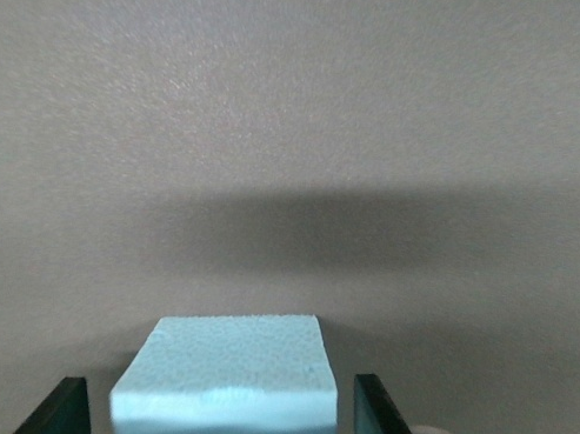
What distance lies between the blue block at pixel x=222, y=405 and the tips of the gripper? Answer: My estimate: 53 mm.
